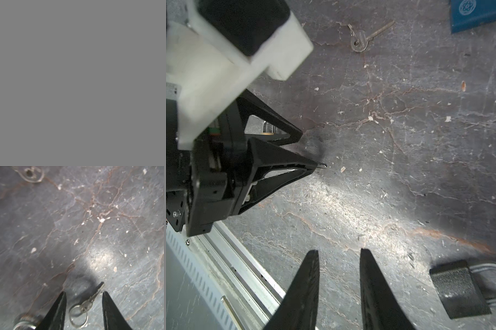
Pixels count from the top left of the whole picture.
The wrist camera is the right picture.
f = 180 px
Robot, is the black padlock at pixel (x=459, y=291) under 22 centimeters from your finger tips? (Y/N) Y
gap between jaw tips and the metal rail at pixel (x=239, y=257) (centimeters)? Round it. 23
